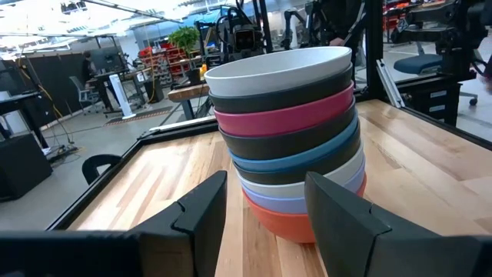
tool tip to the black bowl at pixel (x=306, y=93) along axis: 106 mm.
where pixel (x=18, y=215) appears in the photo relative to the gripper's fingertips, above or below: Below.
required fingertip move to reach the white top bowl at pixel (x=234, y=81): Left: 21 mm, up: 31 mm, forward: 114 mm.
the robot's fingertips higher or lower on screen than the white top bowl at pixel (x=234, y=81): Lower.
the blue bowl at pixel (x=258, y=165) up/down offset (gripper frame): Down: 50 mm.
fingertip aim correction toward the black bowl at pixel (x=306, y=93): Right: 37 mm, up: 22 mm.
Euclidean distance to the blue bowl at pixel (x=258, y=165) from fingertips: 133 mm.
